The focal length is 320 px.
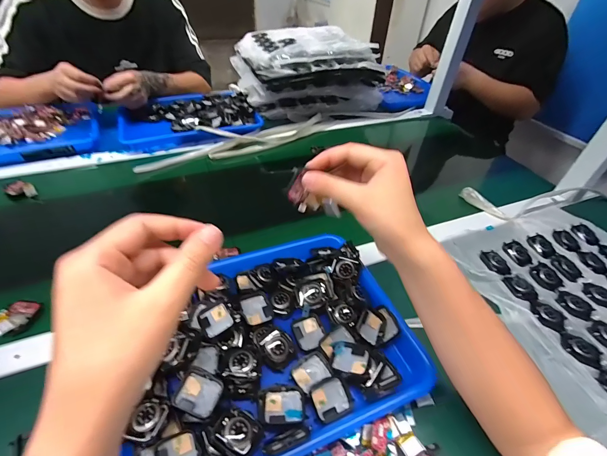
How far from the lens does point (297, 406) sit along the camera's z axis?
0.317 m

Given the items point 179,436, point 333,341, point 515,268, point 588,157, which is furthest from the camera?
point 588,157

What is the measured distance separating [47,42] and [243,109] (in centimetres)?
58.6

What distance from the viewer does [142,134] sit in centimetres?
73.5

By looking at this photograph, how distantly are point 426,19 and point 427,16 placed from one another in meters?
0.014

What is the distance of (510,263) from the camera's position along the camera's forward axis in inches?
19.25

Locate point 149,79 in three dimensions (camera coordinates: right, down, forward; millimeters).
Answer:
(-400, -385, 819)

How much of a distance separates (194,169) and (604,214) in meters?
0.832

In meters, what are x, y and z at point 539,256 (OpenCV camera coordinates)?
(0.372, 0.045, 0.497)

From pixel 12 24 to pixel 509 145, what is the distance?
151.8 cm

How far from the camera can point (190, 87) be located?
0.941m

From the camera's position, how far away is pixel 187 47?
973 mm

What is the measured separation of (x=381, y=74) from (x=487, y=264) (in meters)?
0.575

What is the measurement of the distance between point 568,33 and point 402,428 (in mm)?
1116

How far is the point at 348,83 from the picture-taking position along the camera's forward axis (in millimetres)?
852

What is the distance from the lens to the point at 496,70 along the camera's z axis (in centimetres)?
109.8

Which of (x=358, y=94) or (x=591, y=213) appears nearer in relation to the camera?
(x=591, y=213)

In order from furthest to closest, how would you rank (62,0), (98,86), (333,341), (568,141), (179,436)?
(568,141)
(62,0)
(98,86)
(333,341)
(179,436)

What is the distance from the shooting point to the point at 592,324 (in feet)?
1.367

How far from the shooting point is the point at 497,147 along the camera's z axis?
1053 millimetres

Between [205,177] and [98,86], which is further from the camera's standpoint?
[205,177]

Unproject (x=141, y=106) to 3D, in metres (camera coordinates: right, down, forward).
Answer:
(-0.405, -0.302, 0.787)

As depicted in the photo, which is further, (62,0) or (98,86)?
(62,0)
